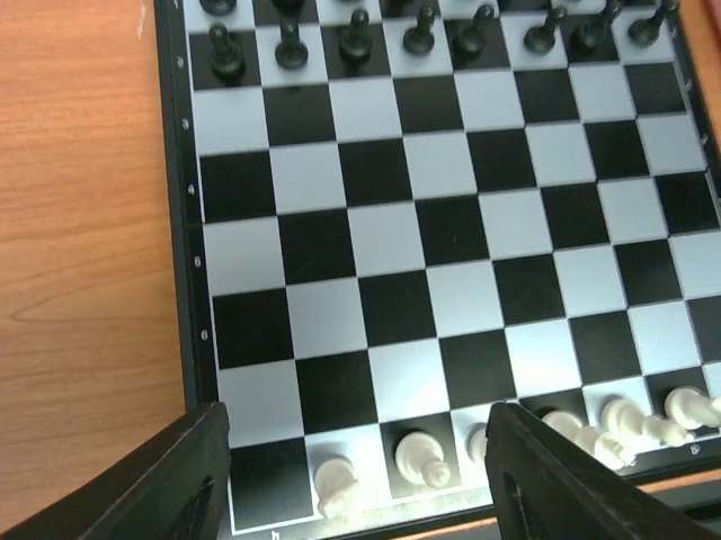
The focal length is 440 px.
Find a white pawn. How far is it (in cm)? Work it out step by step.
Location: (690, 407)
Edge pixels: (692, 387), (692, 429)
Apparent size = 429 - 387 = 42 px
Physical size ≈ 1.8 cm
Depth = focal length × physical size / apparent size = 440 × 1.8 / 42 = 18.9 cm
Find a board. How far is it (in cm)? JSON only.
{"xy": [419, 242], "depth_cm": 20.2}
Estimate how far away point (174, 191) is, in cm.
19.4
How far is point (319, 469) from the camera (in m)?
0.18
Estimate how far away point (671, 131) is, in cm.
22.8
